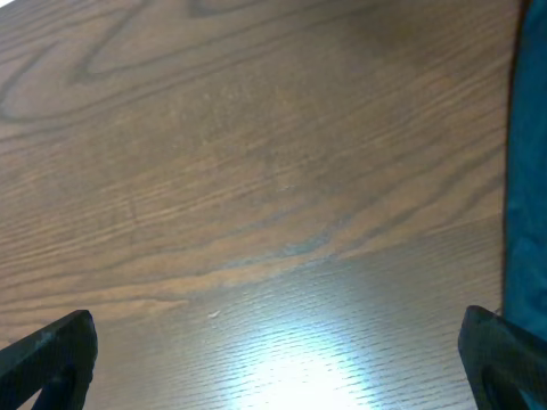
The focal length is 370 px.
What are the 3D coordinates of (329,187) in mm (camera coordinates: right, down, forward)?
(47, -15, 309)

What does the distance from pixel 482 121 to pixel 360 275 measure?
0.15 m

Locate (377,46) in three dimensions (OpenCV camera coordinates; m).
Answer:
(0.085, -0.130, 0.299)

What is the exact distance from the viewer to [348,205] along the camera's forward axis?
306mm

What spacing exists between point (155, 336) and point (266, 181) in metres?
0.18

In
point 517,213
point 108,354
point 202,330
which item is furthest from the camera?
point 108,354

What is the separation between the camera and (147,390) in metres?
0.35

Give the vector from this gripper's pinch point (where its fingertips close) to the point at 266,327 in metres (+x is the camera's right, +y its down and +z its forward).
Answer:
(-0.006, 0.072, 0.227)

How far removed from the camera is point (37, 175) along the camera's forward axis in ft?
1.23

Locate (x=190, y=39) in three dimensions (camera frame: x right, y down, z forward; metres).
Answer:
(-0.075, -0.151, 0.336)

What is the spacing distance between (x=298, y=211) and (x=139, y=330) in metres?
0.19

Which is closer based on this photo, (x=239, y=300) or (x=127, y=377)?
(x=239, y=300)

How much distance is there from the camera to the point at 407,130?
0.29 m

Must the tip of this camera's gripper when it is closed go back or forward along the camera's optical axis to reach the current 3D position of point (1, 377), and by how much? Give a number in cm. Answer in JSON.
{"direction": "back", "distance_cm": 2.9}

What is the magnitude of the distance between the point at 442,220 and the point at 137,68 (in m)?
0.30

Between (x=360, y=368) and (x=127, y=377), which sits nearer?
(x=360, y=368)

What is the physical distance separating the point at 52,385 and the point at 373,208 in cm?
25.6

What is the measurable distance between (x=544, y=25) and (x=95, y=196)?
40.1cm

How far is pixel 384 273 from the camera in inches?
11.78

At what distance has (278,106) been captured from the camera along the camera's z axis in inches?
12.53

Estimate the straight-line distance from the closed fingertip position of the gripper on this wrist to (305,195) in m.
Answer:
0.22

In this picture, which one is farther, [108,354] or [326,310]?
[108,354]

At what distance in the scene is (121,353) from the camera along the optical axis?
354mm

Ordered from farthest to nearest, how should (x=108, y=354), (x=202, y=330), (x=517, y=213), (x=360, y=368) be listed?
1. (x=108, y=354)
2. (x=202, y=330)
3. (x=360, y=368)
4. (x=517, y=213)

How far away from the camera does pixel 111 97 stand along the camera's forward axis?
35.5 cm

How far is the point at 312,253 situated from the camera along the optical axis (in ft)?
1.02

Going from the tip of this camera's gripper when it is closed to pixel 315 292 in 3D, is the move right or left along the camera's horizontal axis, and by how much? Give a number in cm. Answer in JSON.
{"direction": "right", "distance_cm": 3.5}
